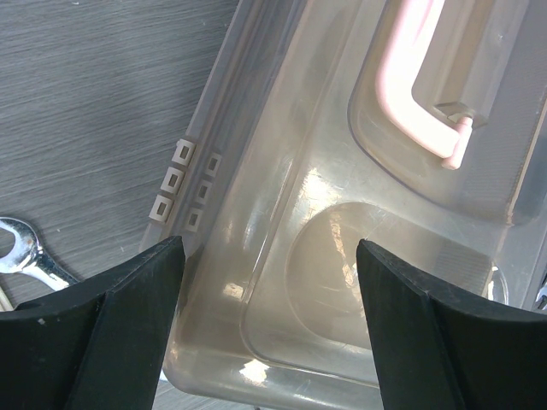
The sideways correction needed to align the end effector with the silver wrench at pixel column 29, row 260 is 8.2 inches to the left.
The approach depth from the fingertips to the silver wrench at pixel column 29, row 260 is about 2.5 inches.
